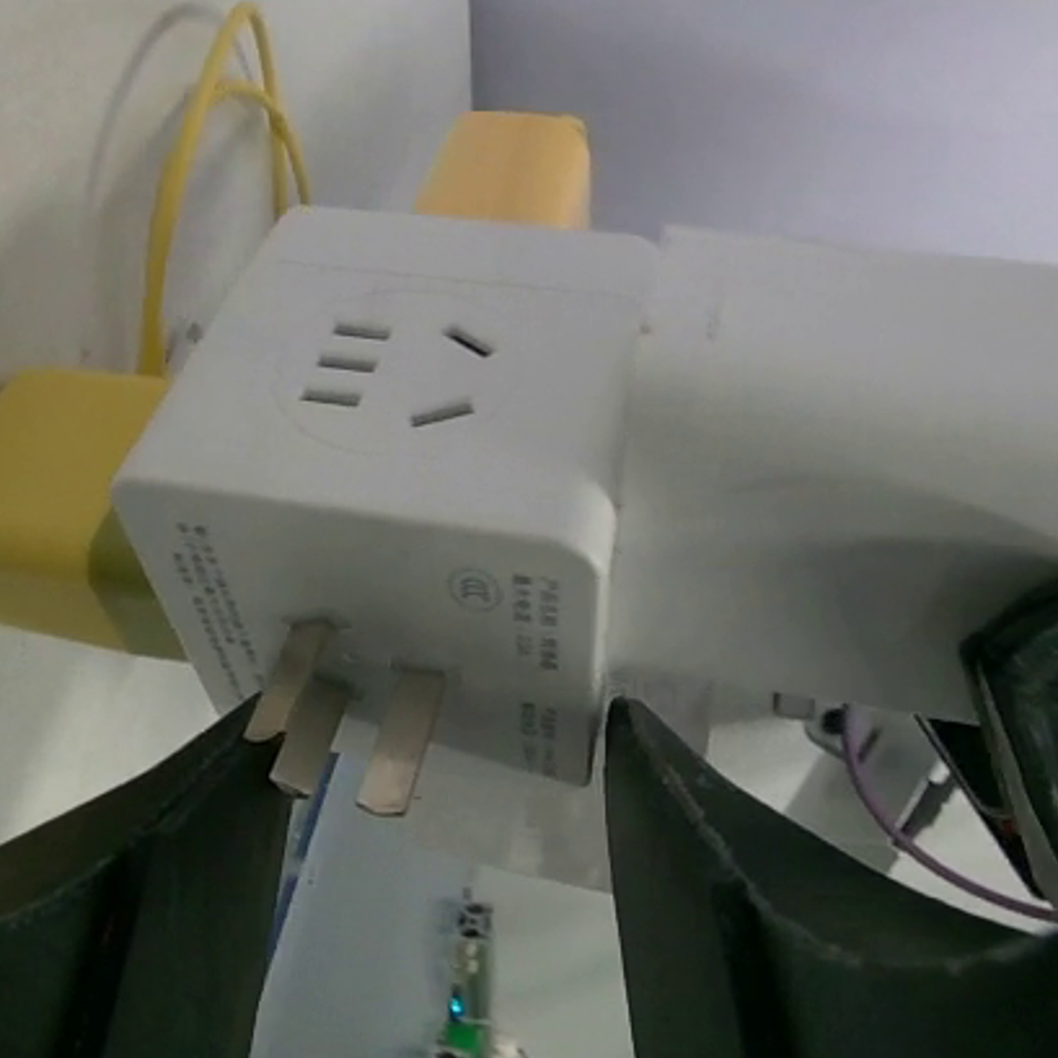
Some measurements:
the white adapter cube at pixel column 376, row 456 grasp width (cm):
5.5
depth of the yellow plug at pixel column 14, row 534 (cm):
14.6
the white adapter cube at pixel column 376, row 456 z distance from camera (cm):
11.4
